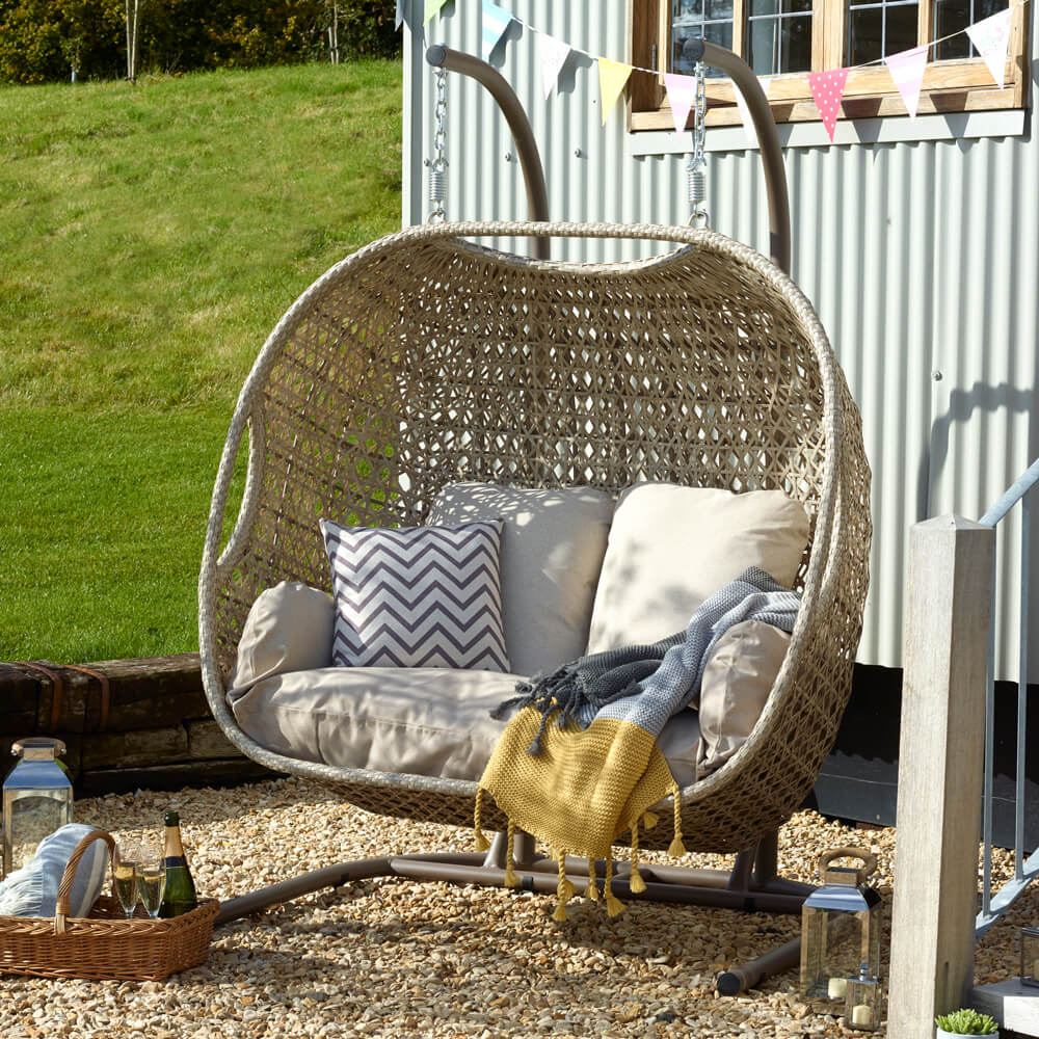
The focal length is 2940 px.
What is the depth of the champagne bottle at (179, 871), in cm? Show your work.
Edge pixels: (175, 811), (169, 918)
True size: about 20.3 cm
Size in the image = sqrt((175 - 169)^2 + (918 - 811)^2) = 107 px
Distance = focal length * true size / size in the image = 2940 * 20.3 / 107 = 557.8 cm
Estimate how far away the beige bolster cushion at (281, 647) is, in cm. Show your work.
Edge pixels: (331, 597), (233, 701)
True size: about 30.4 cm
Size in the image = sqrt((331 - 233)^2 + (701 - 597)^2) = 143 px
Distance = focal length * true size / size in the image = 2940 * 30.4 / 143 = 625.0 cm
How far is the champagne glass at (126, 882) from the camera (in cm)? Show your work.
Edge pixels: (127, 837), (127, 917)
True size: about 14.7 cm
Size in the image = 917 - 837 = 80 px
Distance = focal length * true size / size in the image = 2940 * 14.7 / 80 = 540.2 cm
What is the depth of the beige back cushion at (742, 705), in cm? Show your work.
Edge pixels: (762, 622), (696, 778)
True size: about 29.8 cm
Size in the image = sqrt((762 - 696)^2 + (778 - 622)^2) = 169 px
Distance = focal length * true size / size in the image = 2940 * 29.8 / 169 = 518.4 cm
